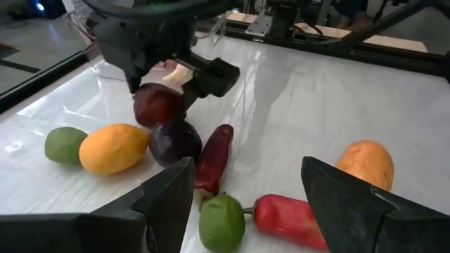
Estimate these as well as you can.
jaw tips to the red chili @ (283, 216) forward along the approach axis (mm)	87
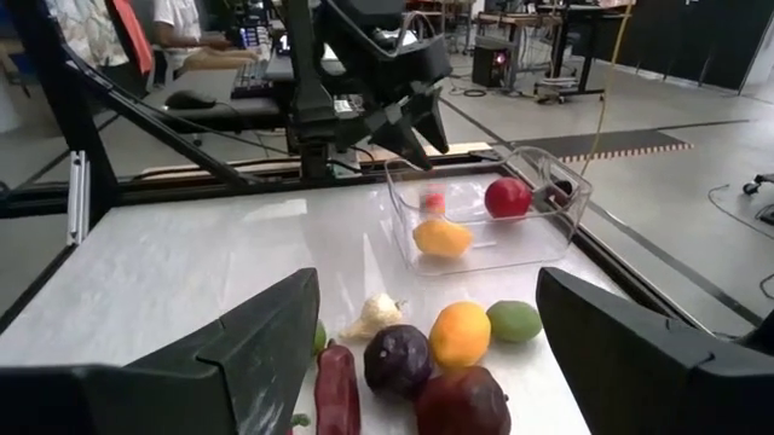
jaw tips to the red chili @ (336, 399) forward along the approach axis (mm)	156
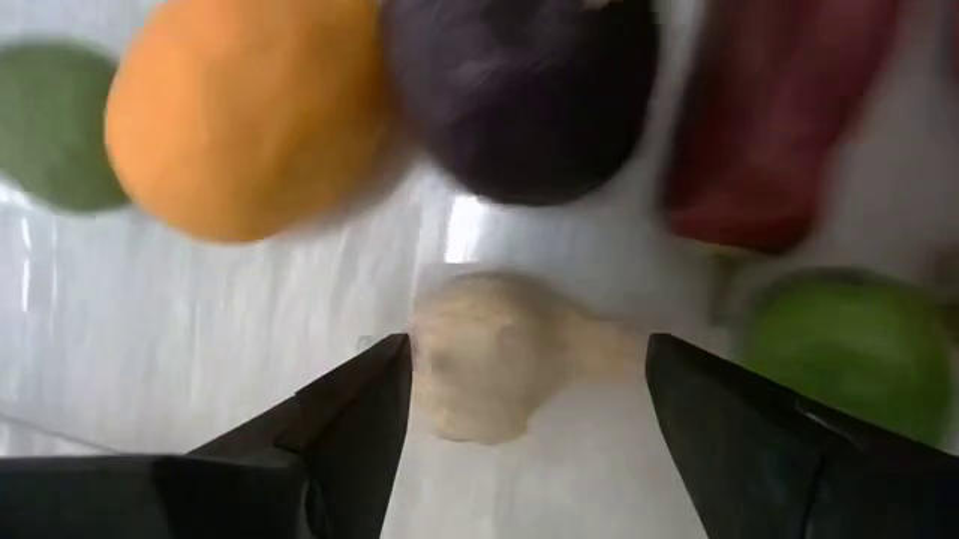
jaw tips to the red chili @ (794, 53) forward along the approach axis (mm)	13
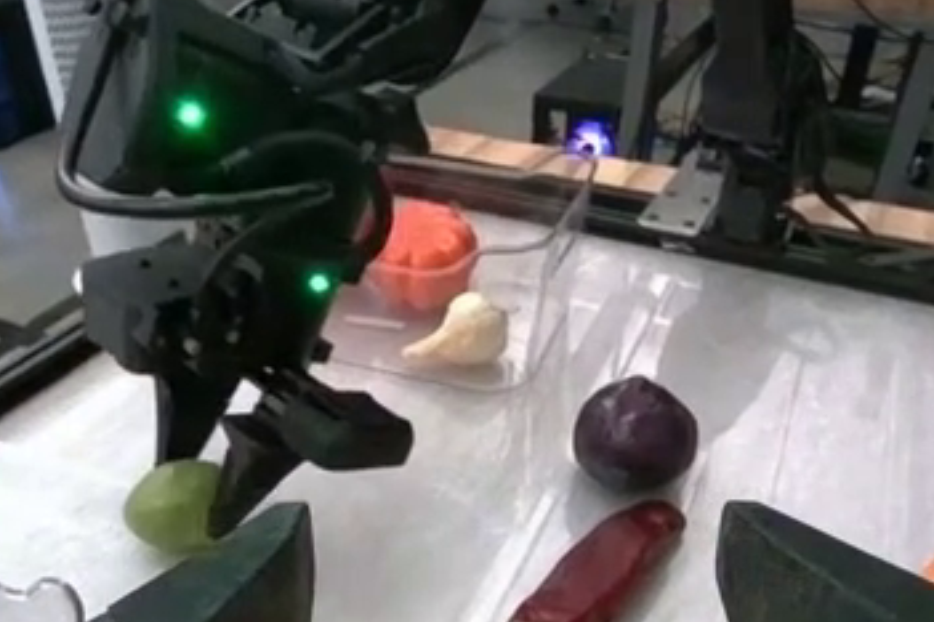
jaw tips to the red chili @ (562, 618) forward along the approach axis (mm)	213
